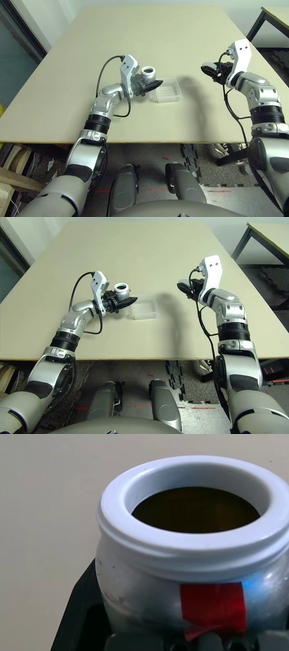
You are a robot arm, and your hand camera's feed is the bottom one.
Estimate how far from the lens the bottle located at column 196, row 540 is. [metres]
0.063 m.
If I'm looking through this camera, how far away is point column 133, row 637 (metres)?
0.064 m.
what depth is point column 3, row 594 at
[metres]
0.214 m.
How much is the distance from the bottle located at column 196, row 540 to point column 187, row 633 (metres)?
0.022 m.
